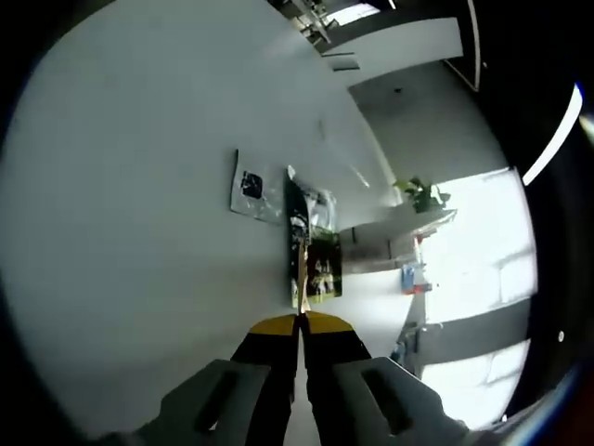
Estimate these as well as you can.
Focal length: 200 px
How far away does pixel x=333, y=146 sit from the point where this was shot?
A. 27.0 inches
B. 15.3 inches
B
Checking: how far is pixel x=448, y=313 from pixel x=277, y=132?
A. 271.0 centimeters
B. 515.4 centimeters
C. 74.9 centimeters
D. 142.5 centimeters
A
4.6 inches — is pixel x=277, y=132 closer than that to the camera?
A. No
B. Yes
A
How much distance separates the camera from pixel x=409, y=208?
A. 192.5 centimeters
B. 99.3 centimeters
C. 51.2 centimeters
B
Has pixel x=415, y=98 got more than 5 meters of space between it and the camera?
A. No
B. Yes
A
